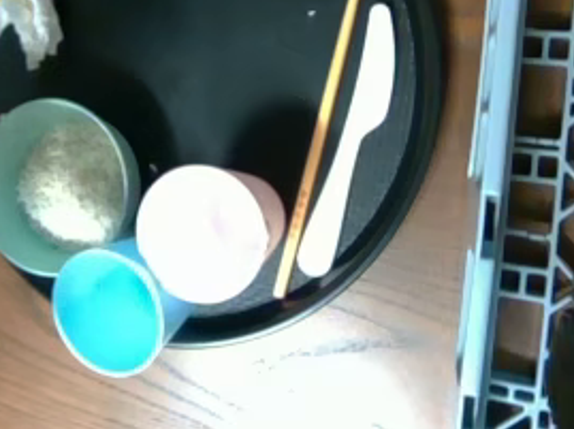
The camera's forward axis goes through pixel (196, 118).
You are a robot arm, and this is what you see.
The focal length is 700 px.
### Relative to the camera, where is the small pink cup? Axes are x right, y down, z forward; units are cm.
(0.8, 5.6, 38.6)

